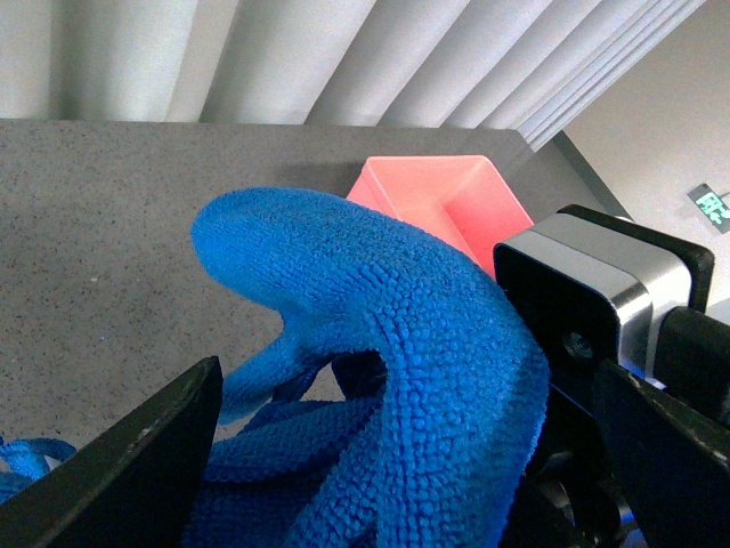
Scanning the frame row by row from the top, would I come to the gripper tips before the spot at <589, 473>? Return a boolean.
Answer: true
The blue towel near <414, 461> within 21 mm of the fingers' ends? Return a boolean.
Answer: false
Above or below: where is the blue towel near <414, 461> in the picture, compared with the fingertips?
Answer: below
